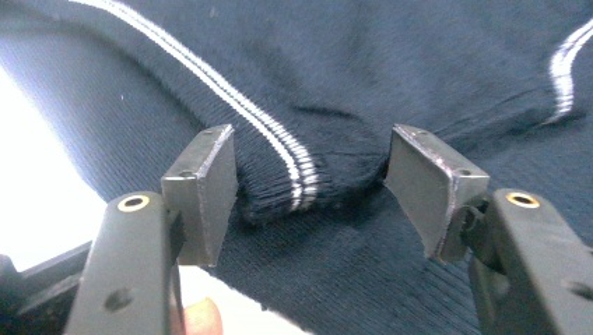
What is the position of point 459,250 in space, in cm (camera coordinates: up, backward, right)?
(-2.4, -8.6, 4.7)

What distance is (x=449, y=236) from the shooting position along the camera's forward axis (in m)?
0.08

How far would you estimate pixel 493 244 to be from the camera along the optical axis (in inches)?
2.79

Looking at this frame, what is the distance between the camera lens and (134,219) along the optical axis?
0.231 ft

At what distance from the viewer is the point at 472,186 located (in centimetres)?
8.1

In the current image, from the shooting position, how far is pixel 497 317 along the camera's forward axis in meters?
0.06

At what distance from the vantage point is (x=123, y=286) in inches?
2.11

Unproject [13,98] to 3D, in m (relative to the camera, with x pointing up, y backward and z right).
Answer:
(0.032, -0.139, -0.131)

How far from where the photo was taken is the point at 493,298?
67 mm

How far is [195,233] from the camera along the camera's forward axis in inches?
3.26

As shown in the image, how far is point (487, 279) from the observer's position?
2.79 inches

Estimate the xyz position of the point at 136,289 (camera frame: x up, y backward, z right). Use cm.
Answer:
(-2.1, -5.3, -2.8)
